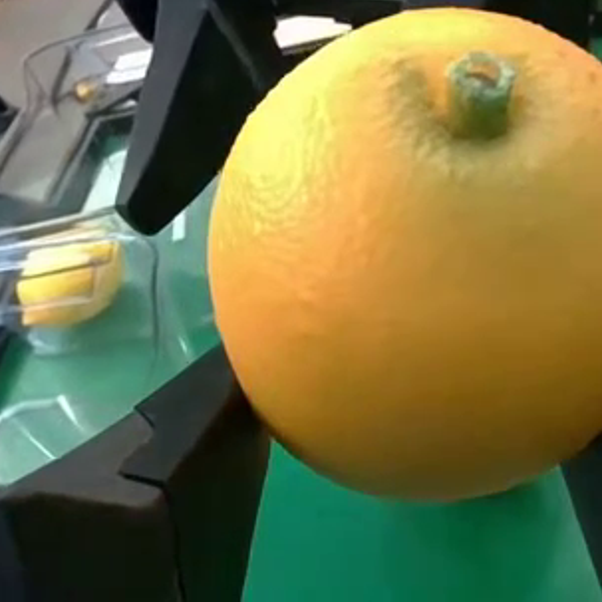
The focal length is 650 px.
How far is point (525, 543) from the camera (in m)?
0.261
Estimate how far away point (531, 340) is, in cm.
6.3
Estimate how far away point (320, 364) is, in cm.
6.6
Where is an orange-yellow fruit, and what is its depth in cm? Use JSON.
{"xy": [448, 213], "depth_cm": 6.1}
